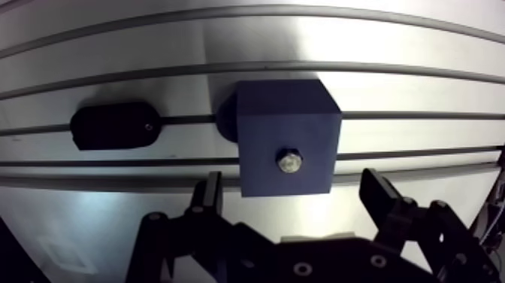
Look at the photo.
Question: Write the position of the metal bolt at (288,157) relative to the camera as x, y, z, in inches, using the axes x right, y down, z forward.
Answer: 1.3, 0.4, 8.1

